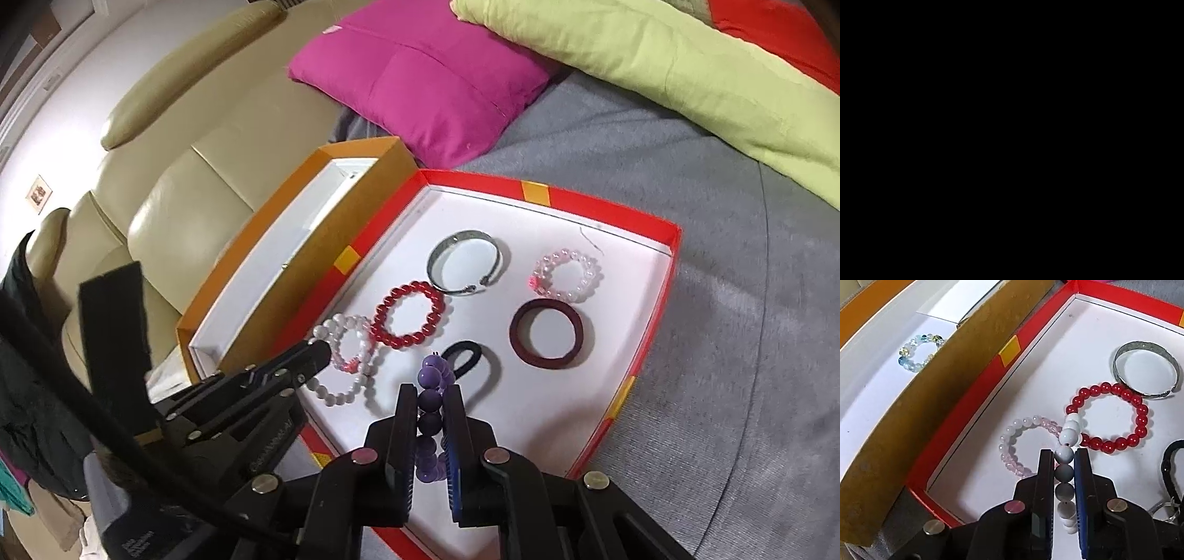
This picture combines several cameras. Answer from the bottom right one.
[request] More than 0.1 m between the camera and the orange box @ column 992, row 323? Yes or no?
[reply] yes
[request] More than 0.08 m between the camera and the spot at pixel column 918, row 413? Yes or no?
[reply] yes
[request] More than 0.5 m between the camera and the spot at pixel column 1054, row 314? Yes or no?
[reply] no
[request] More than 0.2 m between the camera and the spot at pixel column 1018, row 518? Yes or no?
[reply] no
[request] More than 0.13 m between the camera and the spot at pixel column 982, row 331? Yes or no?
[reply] yes
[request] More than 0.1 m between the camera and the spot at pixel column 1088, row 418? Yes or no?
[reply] yes
